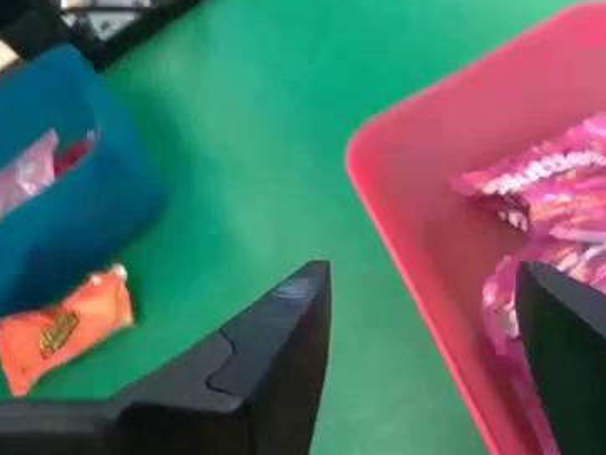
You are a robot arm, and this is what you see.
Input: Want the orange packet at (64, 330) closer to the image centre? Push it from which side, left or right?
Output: left
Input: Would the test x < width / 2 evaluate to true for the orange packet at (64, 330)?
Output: yes
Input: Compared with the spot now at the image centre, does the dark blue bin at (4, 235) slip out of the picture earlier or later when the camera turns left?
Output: later
